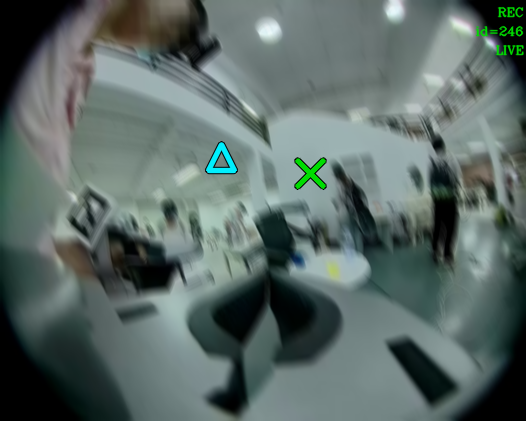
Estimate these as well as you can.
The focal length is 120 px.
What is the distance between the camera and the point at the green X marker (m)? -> Close to 2.73 meters.
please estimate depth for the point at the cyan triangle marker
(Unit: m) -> 2.90 meters, roughly.
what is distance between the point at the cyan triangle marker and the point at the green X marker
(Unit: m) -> I'd say 2.22 meters.
